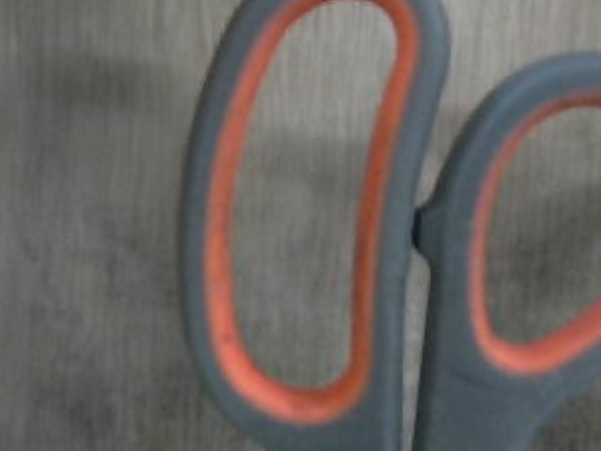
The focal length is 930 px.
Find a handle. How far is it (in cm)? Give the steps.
Location: (333, 433)
Endpoints: (182, 274), (403, 296)
Size in the image = √((403 - 182)² + (296 - 274)²) = 222 px
Real size ≈ 3.5 cm
Depth = focal length · real size / size in the image = 930 · 3.5 / 222 = 14.7 cm
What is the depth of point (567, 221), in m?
0.184
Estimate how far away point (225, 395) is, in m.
0.147
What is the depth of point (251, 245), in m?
0.184
